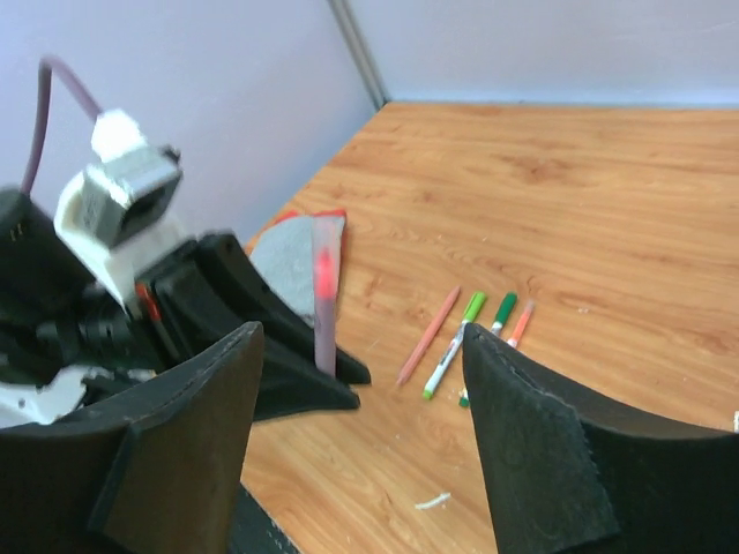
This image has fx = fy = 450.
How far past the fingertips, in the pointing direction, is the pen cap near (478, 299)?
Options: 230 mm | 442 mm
230 mm
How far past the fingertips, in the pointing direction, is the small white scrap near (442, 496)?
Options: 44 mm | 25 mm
25 mm
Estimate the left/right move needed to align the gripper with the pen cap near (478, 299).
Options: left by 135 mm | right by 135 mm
right by 135 mm
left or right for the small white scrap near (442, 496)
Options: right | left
right
